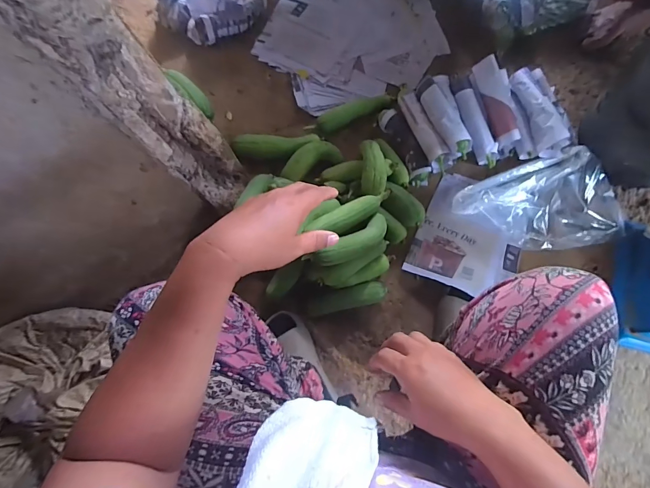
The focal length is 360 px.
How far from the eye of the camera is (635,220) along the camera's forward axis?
820 millimetres

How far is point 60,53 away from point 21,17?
47 millimetres

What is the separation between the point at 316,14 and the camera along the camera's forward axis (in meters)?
1.056

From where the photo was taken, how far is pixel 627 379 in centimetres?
73.5

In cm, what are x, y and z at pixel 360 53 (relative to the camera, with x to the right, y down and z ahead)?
(10.2, -52.6, 100.4)

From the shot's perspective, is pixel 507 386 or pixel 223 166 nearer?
pixel 507 386

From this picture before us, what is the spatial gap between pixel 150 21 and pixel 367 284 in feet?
3.180

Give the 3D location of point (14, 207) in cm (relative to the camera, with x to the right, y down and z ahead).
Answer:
(-42.5, -5.0, 53.8)

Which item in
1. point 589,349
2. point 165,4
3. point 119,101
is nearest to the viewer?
point 589,349

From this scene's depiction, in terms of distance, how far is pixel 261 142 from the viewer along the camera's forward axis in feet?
3.010

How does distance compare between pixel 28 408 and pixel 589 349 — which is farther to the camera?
pixel 28 408

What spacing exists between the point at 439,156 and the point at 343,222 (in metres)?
0.280

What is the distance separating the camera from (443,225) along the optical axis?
0.846 m

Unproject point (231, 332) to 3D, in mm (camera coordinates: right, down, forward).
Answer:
(-102, 99, 414)

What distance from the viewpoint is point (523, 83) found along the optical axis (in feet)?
2.633

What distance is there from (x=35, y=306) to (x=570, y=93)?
1338 millimetres

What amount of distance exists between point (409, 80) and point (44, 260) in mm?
898

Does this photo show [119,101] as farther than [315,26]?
No

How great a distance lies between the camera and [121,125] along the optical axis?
551 millimetres

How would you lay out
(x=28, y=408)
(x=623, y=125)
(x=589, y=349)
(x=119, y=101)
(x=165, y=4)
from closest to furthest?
1. (x=589, y=349)
2. (x=119, y=101)
3. (x=28, y=408)
4. (x=623, y=125)
5. (x=165, y=4)

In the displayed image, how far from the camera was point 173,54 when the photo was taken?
1.049m

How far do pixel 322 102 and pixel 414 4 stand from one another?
412mm

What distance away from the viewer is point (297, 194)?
0.357m
